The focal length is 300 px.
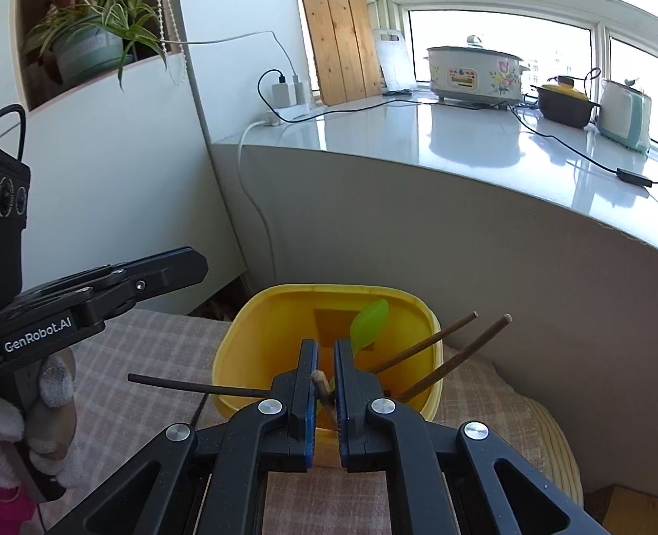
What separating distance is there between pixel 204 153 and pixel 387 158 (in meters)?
0.39

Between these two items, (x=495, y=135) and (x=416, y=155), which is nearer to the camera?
(x=416, y=155)

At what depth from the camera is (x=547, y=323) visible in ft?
0.83

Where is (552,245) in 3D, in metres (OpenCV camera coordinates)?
(0.204, -0.020, 0.218)

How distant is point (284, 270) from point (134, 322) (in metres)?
0.29

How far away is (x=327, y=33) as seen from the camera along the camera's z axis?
57.9 centimetres

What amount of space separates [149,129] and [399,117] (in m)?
0.45

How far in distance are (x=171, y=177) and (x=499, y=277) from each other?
539 mm

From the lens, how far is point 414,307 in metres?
0.20

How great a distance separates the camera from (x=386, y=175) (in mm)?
310

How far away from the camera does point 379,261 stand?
382mm

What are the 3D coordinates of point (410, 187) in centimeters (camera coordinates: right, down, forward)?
(8.5, -8.4, 29.7)

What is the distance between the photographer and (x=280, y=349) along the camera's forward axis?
0.25 metres

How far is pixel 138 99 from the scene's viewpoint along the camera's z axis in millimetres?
373

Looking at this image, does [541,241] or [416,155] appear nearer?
[541,241]

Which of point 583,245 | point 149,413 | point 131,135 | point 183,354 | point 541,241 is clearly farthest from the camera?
point 131,135

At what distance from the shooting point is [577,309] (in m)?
0.22

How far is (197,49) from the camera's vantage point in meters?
0.40

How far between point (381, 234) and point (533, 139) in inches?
12.09

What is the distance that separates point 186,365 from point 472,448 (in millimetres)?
365

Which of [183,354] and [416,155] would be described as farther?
[183,354]

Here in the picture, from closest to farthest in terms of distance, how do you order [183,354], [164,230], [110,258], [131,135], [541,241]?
[541,241], [183,354], [131,135], [110,258], [164,230]

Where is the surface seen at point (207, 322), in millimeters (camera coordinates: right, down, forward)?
(-172, 78, 399)
